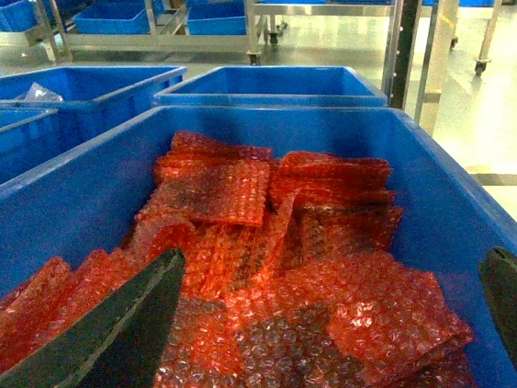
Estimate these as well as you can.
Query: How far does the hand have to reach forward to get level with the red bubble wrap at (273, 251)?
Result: The red bubble wrap at (273, 251): 164 millimeters.
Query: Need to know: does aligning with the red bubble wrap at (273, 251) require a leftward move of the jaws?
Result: yep
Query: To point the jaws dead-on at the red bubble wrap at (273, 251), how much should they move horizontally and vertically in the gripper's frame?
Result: You'd move 31 millimeters to the left and 145 millimeters down.
